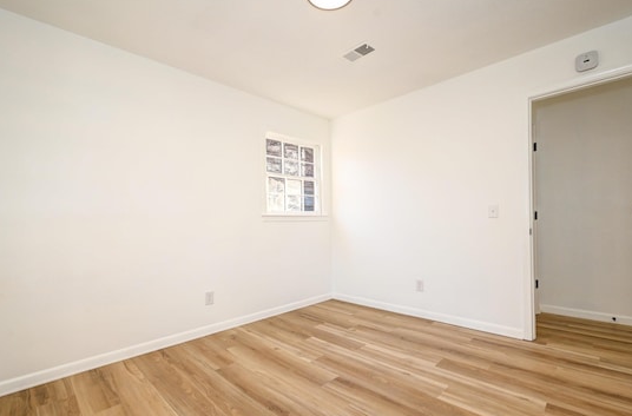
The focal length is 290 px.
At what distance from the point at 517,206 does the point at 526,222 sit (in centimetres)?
16

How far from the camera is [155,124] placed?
264cm

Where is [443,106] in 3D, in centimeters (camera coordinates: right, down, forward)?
(137, -107, 313)

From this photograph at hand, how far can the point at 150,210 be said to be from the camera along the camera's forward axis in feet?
8.41

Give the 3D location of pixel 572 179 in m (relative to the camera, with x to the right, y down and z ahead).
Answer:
(2.89, -0.31, 3.25)

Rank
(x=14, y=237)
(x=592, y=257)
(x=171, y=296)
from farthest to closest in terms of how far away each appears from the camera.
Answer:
(x=592, y=257) → (x=171, y=296) → (x=14, y=237)

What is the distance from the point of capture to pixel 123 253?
2.39 m

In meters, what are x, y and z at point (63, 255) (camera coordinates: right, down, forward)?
(-1.86, 0.35, 2.13)

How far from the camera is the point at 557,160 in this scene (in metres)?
3.36

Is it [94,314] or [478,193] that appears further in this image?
[478,193]

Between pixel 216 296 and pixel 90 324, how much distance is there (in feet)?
3.34

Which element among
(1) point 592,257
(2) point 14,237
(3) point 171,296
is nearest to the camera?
(2) point 14,237

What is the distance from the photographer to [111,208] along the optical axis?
2358 mm

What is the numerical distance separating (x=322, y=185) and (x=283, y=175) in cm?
66

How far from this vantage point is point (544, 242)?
11.2ft

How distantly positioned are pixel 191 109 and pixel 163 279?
5.41 ft

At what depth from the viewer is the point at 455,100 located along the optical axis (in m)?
3.05

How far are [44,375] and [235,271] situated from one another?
159cm

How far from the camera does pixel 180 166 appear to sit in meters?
2.77

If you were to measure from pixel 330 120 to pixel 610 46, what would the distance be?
289 cm

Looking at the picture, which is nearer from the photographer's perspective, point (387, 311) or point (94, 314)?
point (94, 314)

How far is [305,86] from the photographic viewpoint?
3211 mm

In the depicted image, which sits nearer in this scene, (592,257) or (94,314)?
(94,314)
